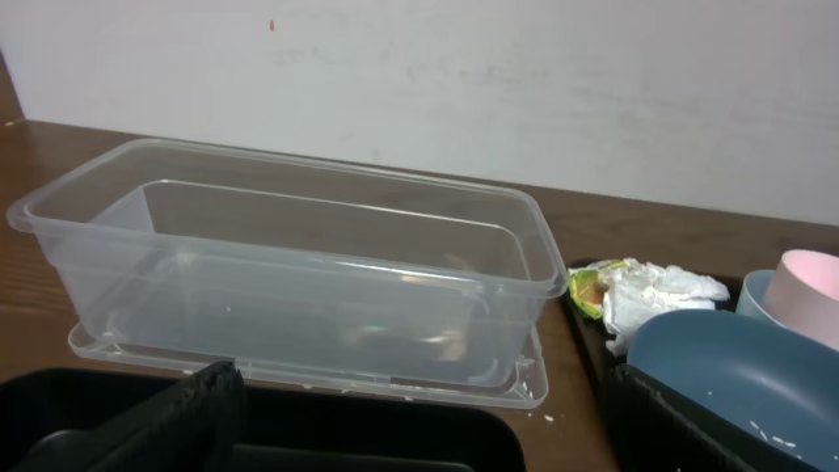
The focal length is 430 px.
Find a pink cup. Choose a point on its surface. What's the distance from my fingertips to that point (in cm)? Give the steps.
Where the fingertips would meet: at (418, 388), depth ≈ 9.5 cm
Pink cup: at (802, 293), depth ≈ 31.4 cm
Ahead = object depth - fingertip depth = 31.4 - 9.5 = 21.9 cm
Right of the fingertips ≈ 28.4 cm
Down from the fingertips ≈ 0.8 cm
Distance = √(ahead² + right² + down²) = √(21.9² + 28.4² + 0.8²) = 35.9 cm
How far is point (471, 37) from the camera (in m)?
0.522
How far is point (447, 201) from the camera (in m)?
0.351
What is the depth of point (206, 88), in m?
0.554
